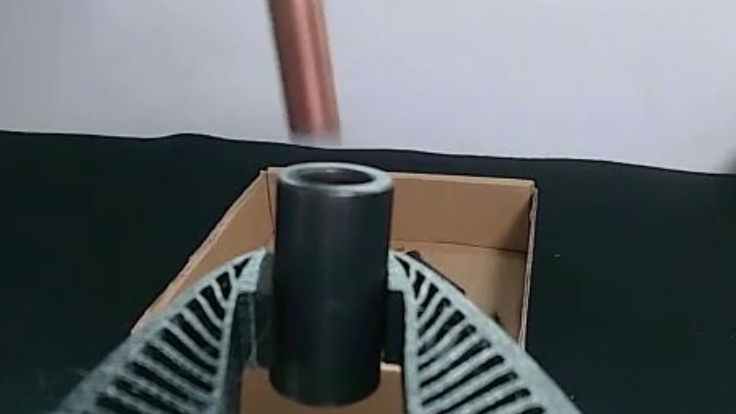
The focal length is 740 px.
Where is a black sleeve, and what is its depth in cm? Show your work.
Pixel: (329, 281)
Edges: (317, 406), (328, 163)
Apparent span = √((328 − 317)² + (406 − 163)²) = 243 px
True span ≈ 4.0 cm
Distance = focal length × true span ÷ apparent span = 740 × 4.0 ÷ 243 = 12.2 cm
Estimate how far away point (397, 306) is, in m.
0.122
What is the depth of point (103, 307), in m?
0.404
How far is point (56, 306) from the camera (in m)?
0.408
